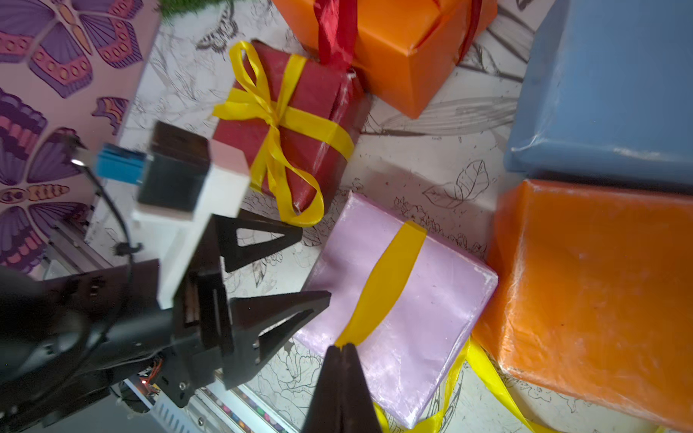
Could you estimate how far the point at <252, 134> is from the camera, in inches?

10.3 in

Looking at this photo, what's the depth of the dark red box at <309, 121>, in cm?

24.8 cm

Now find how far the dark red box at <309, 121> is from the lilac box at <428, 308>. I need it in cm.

18.7 cm

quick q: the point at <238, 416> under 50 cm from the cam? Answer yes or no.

yes

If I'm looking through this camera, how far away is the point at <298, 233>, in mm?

244 mm

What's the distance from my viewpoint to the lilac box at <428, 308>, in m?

0.196 m

